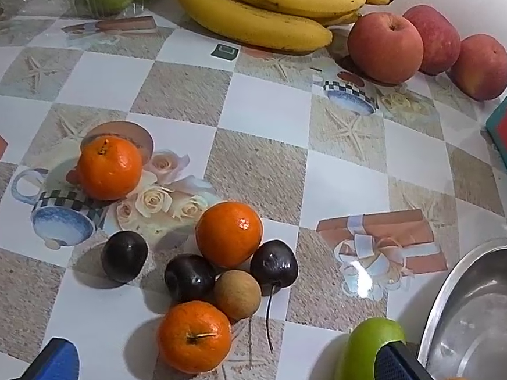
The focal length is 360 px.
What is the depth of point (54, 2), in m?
0.306
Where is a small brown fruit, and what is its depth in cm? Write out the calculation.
Pixel: (238, 293)
Opposite edges: (219, 277), (255, 311)
Apparent size = sqrt((255 - 219)^2 + (311 - 277)^2) = 50 px
True size: about 2.6 cm
Distance = focal length * true size / apparent size = 360 * 2.6 / 50 = 18.7 cm
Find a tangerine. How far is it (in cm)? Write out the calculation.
Pixel: (193, 337)
Opposite edges: (164, 317), (224, 357)
Apparent size = sqrt((224 - 164)^2 + (357 - 317)^2) = 72 px
True size: about 3.5 cm
Distance = focal length * true size / apparent size = 360 * 3.5 / 72 = 17.5 cm
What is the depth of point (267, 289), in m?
0.207
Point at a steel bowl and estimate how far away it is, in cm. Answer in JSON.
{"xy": [506, 314], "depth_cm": 21.4}
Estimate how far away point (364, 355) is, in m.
0.166
